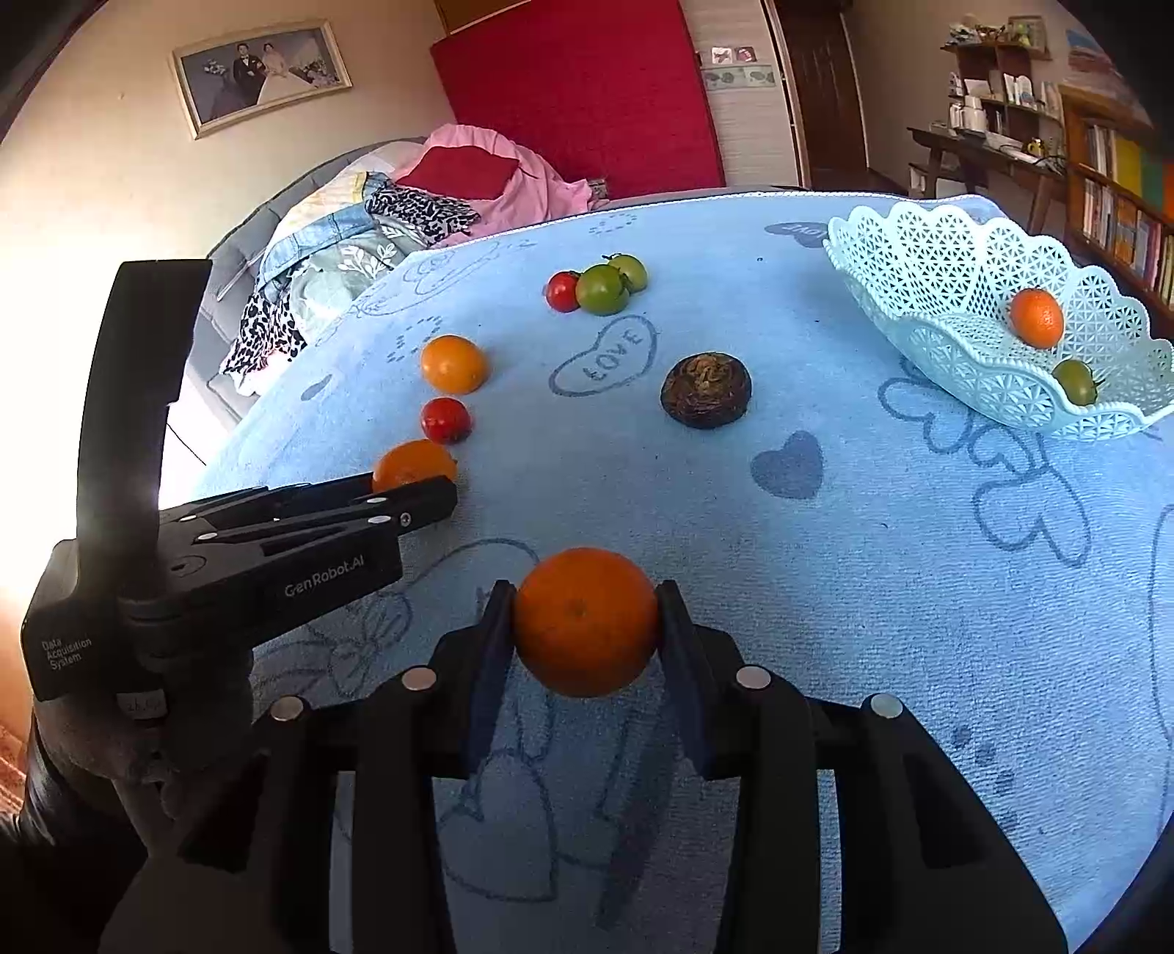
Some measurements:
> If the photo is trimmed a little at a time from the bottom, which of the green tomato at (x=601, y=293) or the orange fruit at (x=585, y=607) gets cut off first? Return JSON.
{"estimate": "the orange fruit"}
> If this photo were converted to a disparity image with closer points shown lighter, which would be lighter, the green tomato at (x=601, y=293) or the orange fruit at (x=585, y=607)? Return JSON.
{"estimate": "the orange fruit"}
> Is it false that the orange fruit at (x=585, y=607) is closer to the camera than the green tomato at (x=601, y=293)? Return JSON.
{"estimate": "no"}
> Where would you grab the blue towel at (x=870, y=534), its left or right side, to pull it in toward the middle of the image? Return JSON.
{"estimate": "left"}
